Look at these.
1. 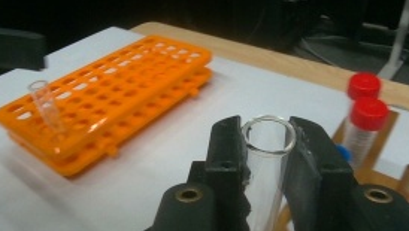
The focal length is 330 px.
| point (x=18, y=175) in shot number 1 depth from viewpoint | 14 inches |
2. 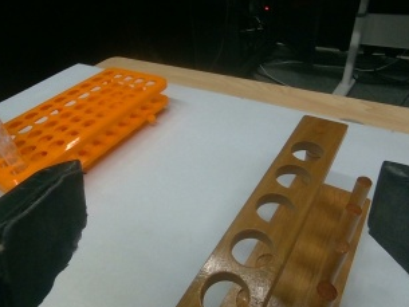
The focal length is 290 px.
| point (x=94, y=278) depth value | 9 inches |
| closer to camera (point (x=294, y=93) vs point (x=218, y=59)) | point (x=294, y=93) |
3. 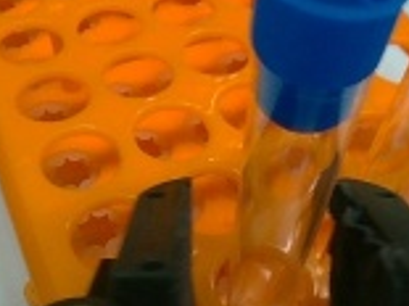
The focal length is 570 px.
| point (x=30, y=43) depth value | 6 inches |
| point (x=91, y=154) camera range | 5 inches |
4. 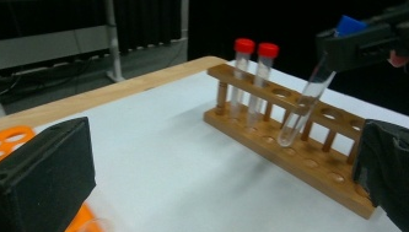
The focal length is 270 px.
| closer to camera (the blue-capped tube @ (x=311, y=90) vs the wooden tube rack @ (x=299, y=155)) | the blue-capped tube |
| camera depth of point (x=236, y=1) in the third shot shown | 7 inches |
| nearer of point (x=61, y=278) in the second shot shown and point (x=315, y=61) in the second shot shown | point (x=61, y=278) in the second shot shown |
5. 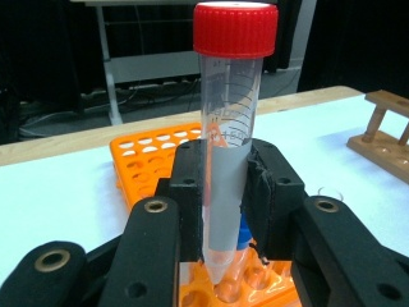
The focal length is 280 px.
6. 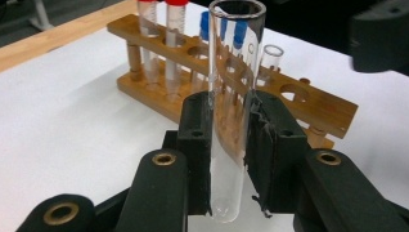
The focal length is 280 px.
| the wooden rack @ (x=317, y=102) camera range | 8 inches |
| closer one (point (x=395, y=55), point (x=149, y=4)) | point (x=395, y=55) |
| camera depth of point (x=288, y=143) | 3 inches |
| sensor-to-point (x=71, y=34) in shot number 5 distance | 71 inches |
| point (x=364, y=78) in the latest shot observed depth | 15 inches |
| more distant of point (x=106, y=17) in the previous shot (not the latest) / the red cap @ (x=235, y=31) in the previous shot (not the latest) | point (x=106, y=17) in the previous shot (not the latest) |
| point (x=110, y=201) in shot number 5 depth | 12 inches |
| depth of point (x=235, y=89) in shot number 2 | 20 inches |
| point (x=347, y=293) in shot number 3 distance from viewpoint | 3 inches |
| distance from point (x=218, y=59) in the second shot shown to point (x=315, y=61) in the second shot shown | 30 inches |
